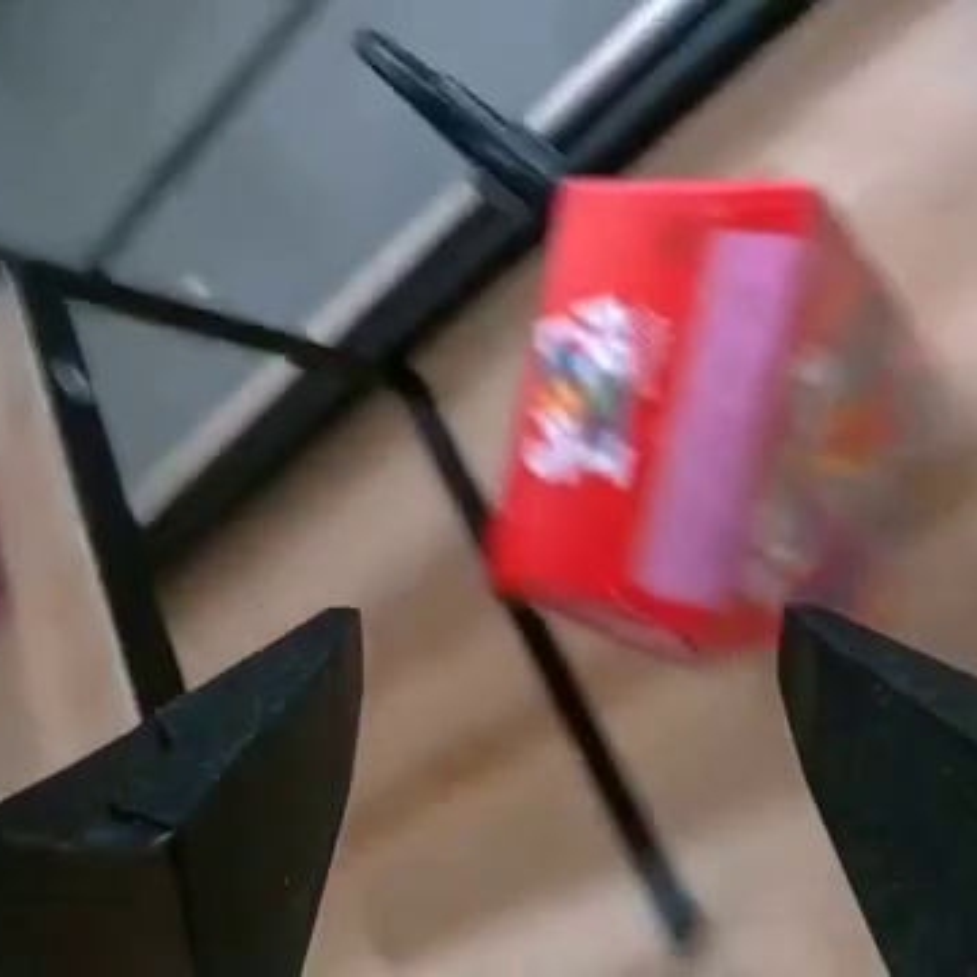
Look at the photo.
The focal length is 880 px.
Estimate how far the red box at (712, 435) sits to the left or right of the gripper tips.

22 millimetres to the right.

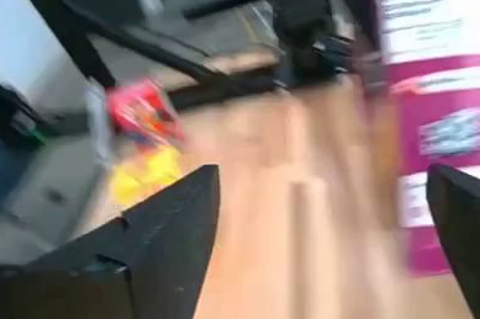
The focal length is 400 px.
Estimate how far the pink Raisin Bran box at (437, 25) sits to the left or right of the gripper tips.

40 millimetres to the right.

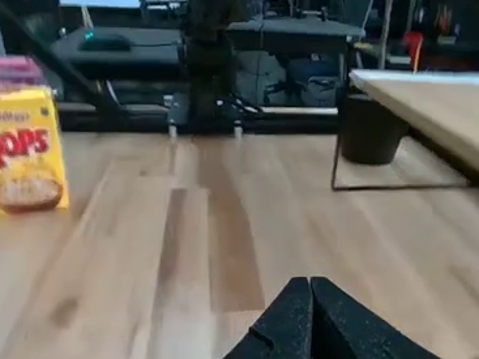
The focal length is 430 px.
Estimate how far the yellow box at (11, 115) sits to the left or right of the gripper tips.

259 millimetres to the left.

